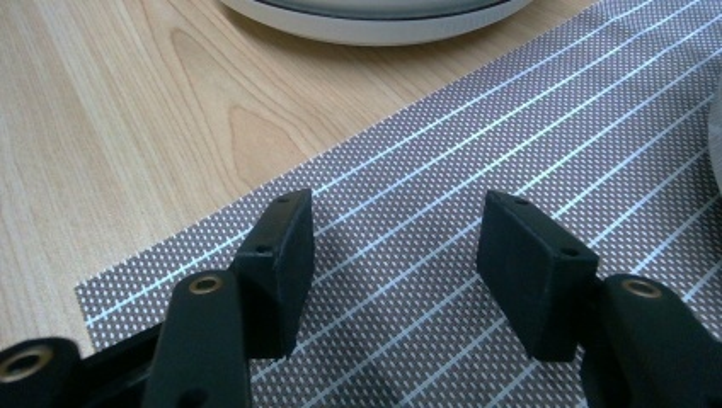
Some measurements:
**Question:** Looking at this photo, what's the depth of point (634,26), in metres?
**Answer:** 0.164 m

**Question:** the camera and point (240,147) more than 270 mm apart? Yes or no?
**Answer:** no

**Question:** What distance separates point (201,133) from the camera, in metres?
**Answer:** 0.134 m

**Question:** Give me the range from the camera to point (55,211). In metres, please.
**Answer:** 0.118 m

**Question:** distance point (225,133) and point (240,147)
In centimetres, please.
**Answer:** 0.9 cm

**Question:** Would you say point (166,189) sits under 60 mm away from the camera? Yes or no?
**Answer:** no

